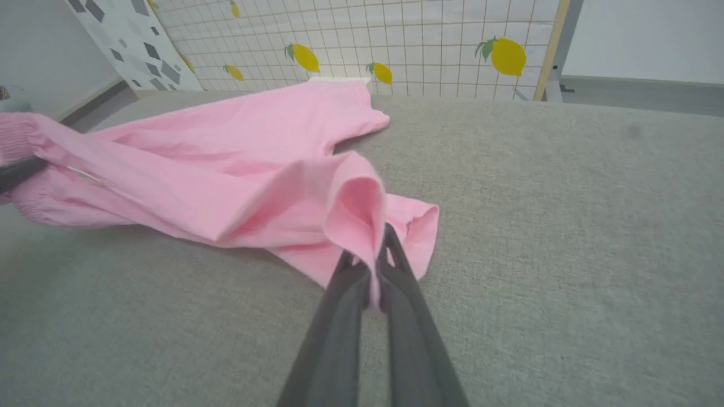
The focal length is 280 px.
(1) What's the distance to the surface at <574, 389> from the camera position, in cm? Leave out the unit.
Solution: 11.5
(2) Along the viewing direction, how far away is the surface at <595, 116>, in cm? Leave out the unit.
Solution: 22.3
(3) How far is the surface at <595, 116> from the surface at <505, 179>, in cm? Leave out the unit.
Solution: 11.1
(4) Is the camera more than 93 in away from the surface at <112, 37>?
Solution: No.
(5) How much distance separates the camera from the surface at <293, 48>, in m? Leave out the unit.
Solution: 0.798
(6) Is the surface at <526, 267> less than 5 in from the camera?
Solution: No.
